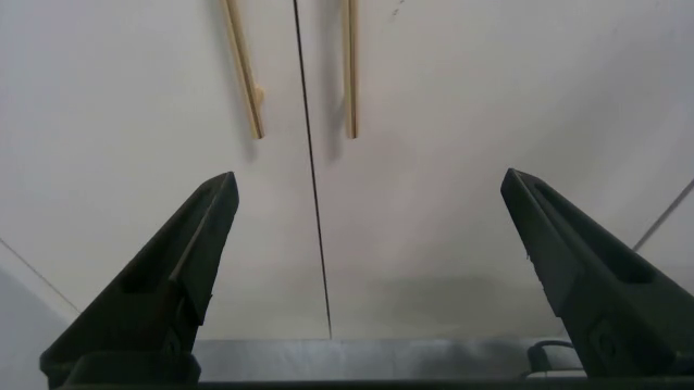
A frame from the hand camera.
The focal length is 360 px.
Relative to the camera, the spot at pixel column 394, row 238 sits at a depth of 43.2 centimetres.
In camera coordinates, the spot at pixel column 450, row 209 has a depth of 39.7 centimetres.
Judging by eye, the spot at pixel column 375, row 224 is 41.1 centimetres from the camera.
